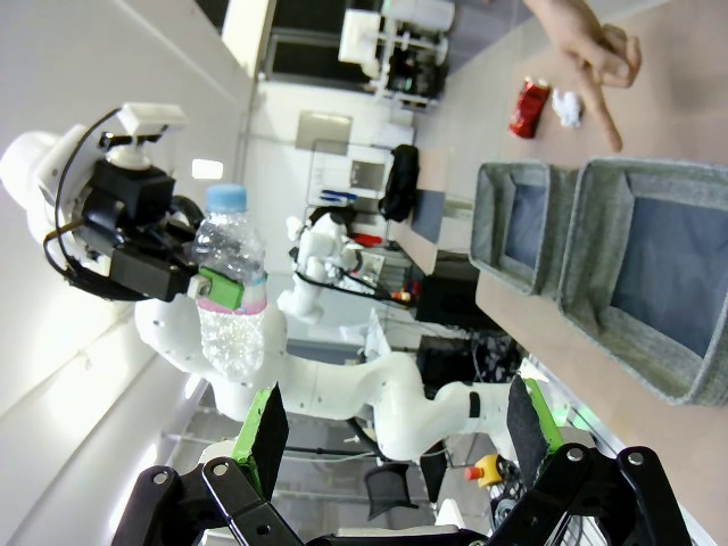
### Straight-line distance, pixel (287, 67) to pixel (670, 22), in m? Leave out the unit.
5.25

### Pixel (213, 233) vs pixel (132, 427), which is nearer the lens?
pixel (213, 233)

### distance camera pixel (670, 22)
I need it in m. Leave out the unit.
0.36

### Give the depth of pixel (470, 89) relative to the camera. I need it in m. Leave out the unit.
3.56

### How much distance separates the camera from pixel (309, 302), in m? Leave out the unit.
1.79

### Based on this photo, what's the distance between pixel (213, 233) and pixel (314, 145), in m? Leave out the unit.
5.19

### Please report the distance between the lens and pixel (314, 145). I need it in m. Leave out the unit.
5.16

